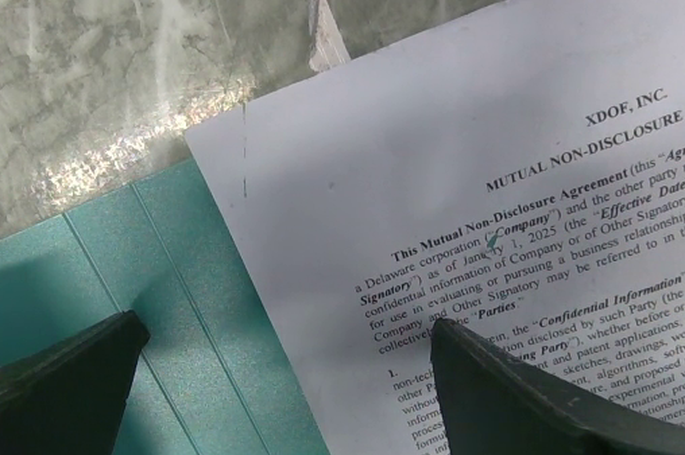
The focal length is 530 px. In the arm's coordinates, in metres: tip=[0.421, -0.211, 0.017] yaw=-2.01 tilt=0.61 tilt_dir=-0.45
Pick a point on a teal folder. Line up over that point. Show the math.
Teal folder: pixel (219, 446)
Where the gripper would land: (282, 324)
Offset right in the image ~ -0.020 m
Offset up in the image ~ -0.042 m
Image right, in the arm's axes = (cos(yaw), sin(yaw)) = (cos(-2.01), sin(-2.01)) = (-0.425, -0.905)
Image up, in the arm's axes = (-sin(yaw), cos(yaw)) = (0.905, -0.425)
Move = offset right * image right + offset up * image up = -0.020 * (-0.425, -0.905) + (-0.042) * (0.905, -0.425) = (-0.030, 0.036) m
Target = tip + move = (0.421, -0.211) + (-0.030, 0.036) = (0.391, -0.175) m
Length of the move = sqrt((-0.030)**2 + 0.036**2) = 0.047 m
Lined up before moving (within 0.02 m)? 0.047 >= 0.02, so no
